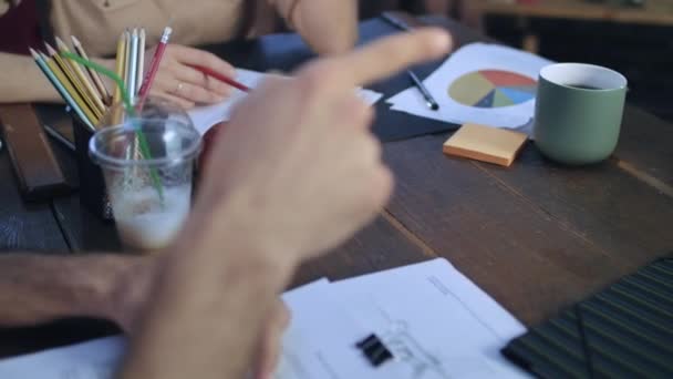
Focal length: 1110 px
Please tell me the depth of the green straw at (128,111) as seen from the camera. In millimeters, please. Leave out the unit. 912
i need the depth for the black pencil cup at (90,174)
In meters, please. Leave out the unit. 0.95
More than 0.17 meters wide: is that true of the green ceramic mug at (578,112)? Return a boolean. False
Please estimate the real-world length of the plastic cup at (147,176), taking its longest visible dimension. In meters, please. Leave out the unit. 0.11
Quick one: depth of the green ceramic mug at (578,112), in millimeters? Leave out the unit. 1025
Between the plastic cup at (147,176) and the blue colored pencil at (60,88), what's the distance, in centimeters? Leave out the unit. 13
